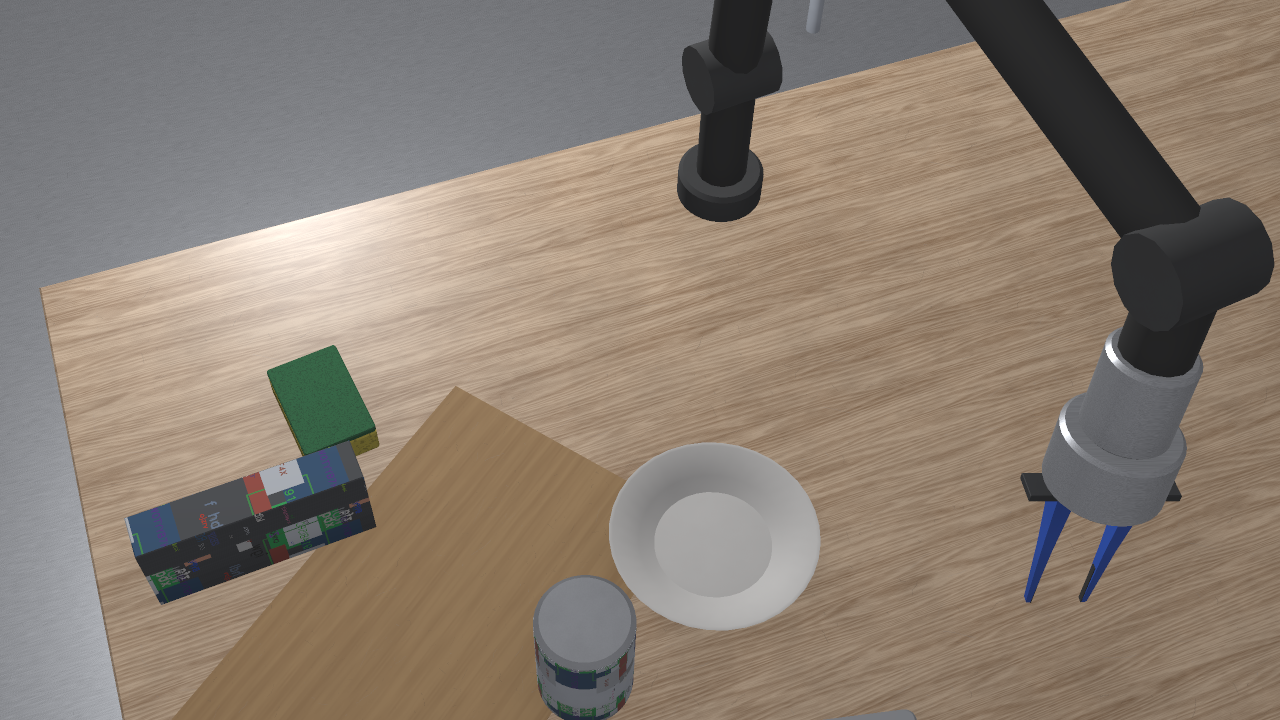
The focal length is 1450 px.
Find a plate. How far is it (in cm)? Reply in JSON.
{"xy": [714, 536], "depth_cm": 119.7}
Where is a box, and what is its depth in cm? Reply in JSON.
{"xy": [251, 522], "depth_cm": 111.5}
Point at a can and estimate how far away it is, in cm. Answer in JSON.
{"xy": [584, 648], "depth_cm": 102.4}
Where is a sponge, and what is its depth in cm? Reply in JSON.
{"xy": [322, 403], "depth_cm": 122.8}
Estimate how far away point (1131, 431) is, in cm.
92.7
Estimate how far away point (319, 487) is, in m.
1.125
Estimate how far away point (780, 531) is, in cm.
119.7
